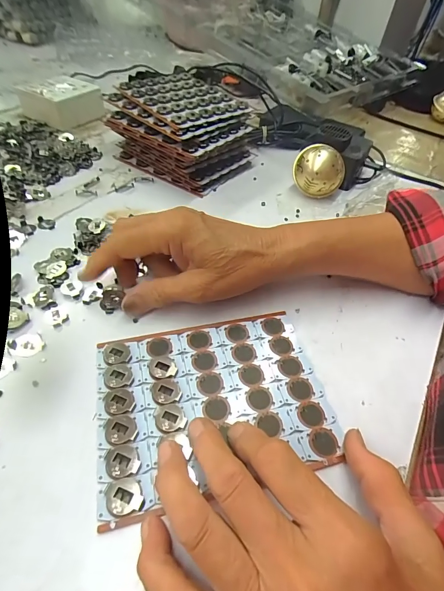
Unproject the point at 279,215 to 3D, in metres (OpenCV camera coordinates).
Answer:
(0.067, -0.093, 0.380)

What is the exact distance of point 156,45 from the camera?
0.788 m

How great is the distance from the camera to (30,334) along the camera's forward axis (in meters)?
0.249

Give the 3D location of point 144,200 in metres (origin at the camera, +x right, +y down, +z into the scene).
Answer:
(-0.089, -0.109, 0.378)

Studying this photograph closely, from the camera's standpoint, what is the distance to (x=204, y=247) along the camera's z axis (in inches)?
9.25

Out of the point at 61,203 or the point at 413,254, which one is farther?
the point at 61,203

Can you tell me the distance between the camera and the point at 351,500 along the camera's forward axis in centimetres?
18.8

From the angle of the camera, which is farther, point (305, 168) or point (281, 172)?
point (281, 172)

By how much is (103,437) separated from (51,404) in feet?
0.144

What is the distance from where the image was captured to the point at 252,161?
446 mm

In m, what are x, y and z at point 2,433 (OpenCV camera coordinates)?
(-0.132, 0.082, 0.202)

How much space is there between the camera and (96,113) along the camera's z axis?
0.501m

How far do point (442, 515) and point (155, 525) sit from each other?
0.155 m

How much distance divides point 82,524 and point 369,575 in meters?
0.139

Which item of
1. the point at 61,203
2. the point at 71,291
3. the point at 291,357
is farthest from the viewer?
the point at 61,203

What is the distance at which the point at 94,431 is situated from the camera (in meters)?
0.206

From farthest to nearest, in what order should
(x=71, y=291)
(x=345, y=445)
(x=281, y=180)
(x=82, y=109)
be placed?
(x=82, y=109)
(x=281, y=180)
(x=71, y=291)
(x=345, y=445)

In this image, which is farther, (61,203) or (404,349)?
(61,203)

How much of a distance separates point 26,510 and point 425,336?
30.0 cm

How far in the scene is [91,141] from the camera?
46.1cm

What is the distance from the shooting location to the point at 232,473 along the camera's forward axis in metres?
0.158

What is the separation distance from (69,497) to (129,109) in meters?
0.384

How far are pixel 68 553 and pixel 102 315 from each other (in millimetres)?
150
